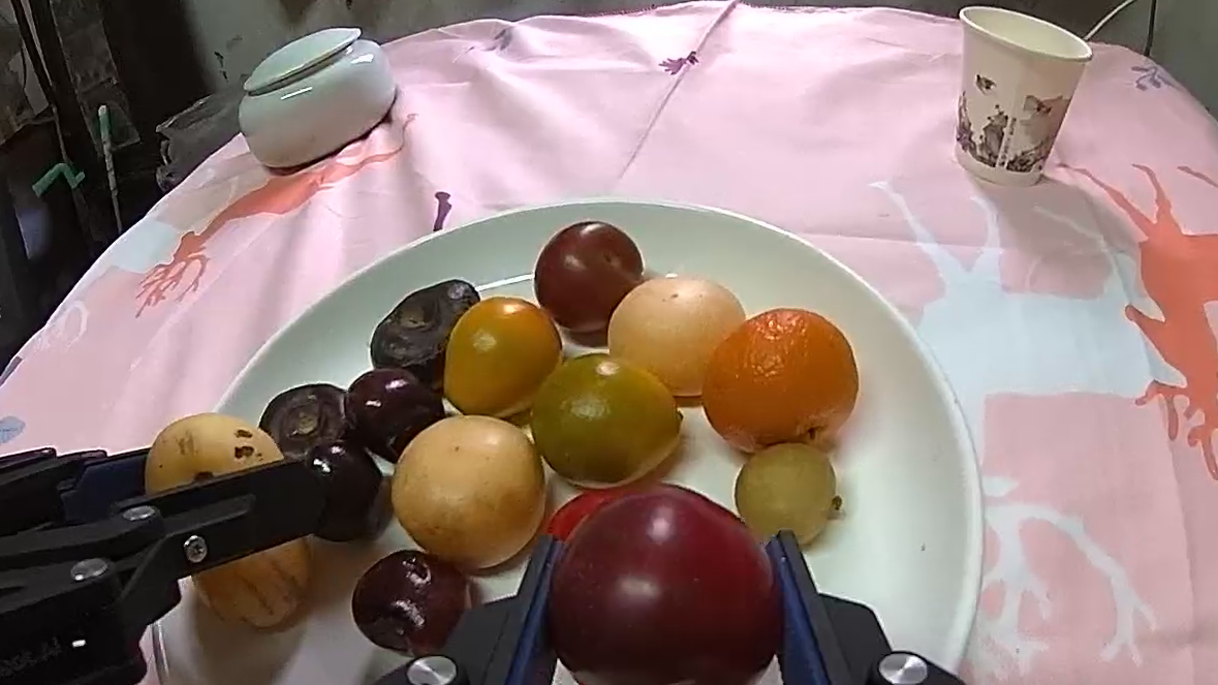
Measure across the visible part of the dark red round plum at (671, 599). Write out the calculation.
Real span ~ 3.8 cm
Endpoints: (550, 599), (779, 599)
Span in the image = 779 - 550 = 229 px
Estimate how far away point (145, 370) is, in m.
0.275
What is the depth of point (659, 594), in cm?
9.4
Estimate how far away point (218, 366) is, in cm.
26.9
